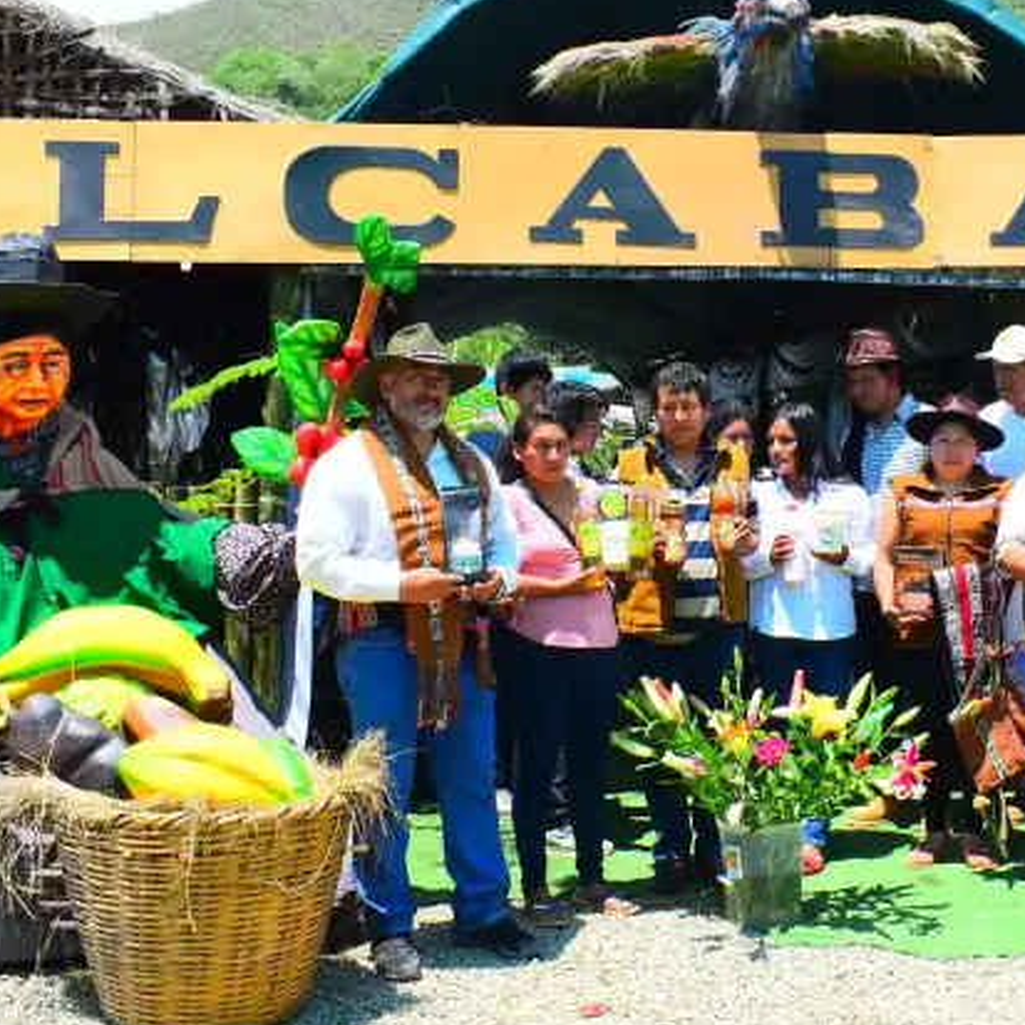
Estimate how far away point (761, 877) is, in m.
5.016
